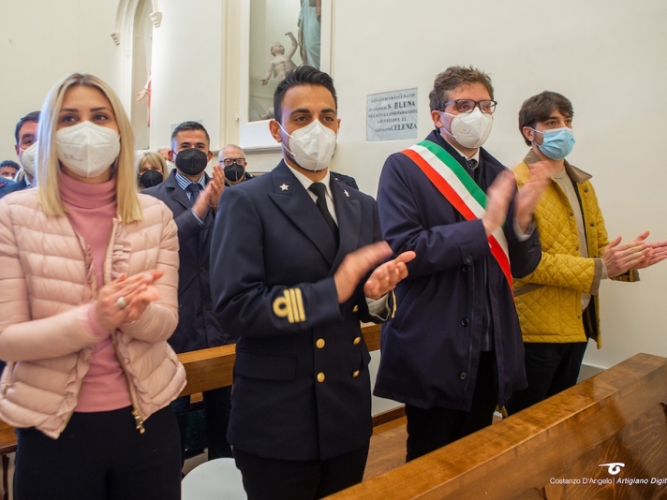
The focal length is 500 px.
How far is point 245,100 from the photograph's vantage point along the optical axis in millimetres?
5612

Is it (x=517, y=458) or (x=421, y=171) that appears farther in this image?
(x=421, y=171)

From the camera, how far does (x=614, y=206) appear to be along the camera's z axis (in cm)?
282

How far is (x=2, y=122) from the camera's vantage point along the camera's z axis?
7886 millimetres

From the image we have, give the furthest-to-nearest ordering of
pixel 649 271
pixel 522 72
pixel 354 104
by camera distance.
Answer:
pixel 354 104 > pixel 522 72 > pixel 649 271

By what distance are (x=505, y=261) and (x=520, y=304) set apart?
0.48 meters

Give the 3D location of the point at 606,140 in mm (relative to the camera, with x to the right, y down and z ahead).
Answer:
(1512, -605, 2820)

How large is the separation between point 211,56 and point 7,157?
449cm

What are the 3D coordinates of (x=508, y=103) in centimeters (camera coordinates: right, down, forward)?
(113, -95, 326)

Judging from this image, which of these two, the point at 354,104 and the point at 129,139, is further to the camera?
the point at 354,104

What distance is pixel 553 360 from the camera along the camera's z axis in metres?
2.05

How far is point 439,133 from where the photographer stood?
187 centimetres

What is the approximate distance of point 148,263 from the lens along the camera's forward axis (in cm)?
125

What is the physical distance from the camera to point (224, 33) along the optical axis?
18.6ft

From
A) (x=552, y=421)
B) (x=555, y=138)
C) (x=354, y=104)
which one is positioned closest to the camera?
(x=552, y=421)

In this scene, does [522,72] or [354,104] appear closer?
[522,72]

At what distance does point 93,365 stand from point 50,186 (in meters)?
0.43

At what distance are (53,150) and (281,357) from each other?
0.75 metres

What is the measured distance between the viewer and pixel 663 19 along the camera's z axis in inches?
103

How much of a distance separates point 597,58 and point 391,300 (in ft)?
7.49

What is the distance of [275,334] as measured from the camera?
1217 mm

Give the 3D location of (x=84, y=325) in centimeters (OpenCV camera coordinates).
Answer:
(-53, 16, 105)

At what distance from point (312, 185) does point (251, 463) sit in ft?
2.48
